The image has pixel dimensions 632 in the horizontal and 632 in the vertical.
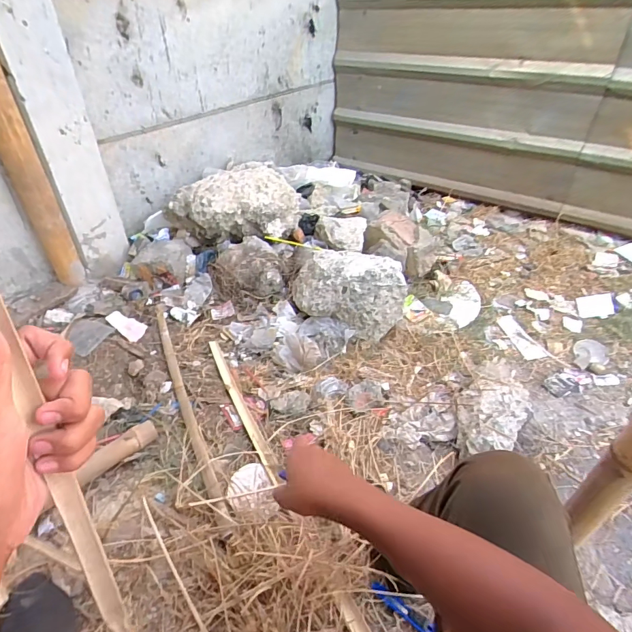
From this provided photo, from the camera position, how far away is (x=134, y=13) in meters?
1.261

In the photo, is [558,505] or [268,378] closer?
[558,505]

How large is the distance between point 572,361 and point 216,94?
155.5 centimetres

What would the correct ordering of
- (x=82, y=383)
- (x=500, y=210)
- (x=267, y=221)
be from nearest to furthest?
(x=82, y=383) < (x=267, y=221) < (x=500, y=210)

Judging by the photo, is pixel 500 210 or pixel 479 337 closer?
pixel 479 337

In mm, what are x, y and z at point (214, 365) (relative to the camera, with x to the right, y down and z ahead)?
(-292, 141, 1180)

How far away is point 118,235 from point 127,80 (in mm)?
508

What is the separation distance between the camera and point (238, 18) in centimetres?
151.2

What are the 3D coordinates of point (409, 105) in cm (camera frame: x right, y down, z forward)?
(42.2, -95.0, 185.7)

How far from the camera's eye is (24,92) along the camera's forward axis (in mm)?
1083

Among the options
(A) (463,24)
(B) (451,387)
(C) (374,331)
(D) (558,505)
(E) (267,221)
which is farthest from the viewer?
(A) (463,24)

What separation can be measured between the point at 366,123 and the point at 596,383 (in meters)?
1.515

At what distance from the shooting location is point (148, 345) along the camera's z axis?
1.227m

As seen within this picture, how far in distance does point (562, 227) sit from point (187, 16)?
5.136ft

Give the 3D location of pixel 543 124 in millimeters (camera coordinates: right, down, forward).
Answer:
(864, -729, 1568)

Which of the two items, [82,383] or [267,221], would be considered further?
[267,221]

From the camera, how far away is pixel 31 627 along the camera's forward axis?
65.5 cm

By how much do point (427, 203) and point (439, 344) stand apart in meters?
0.879

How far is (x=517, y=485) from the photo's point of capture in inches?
16.69

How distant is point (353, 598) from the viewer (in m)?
0.736

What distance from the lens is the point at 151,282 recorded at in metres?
1.448

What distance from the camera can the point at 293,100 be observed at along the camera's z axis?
1.892 metres

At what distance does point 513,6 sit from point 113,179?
1.541 m
